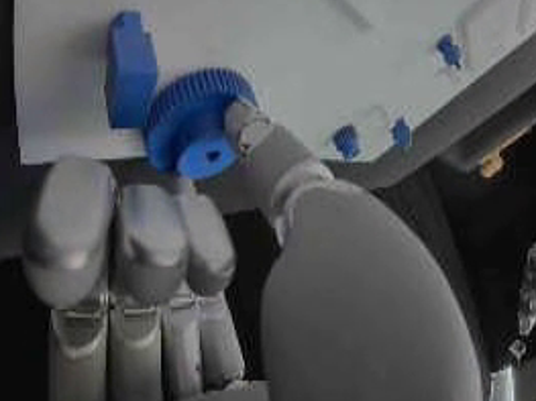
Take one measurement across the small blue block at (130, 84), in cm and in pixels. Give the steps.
True span ≈ 3.1 cm
Opposite edges: (129, 128), (134, 12)
Span in pixels = sqrt((134 - 129)^2 + (128 - 12)^2) = 116 px
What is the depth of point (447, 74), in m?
0.189
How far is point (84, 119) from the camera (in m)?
0.103
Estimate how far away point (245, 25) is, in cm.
9.8
